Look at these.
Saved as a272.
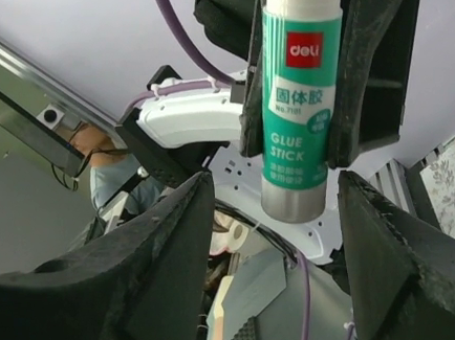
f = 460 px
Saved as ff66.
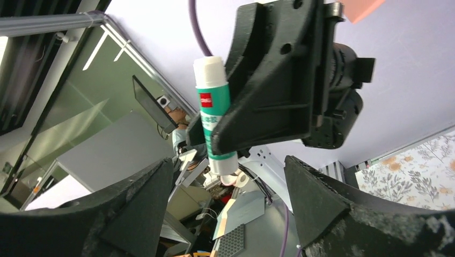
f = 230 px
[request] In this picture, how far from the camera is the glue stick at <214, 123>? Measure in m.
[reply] About 0.142 meters
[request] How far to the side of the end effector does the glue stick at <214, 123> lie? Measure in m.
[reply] 0.009 meters to the left
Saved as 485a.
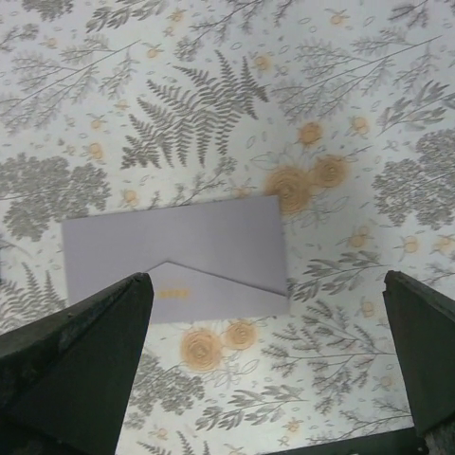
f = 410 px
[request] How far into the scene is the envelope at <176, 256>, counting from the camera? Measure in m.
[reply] About 0.390 meters
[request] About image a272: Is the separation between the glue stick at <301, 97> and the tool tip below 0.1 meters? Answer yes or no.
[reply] Yes
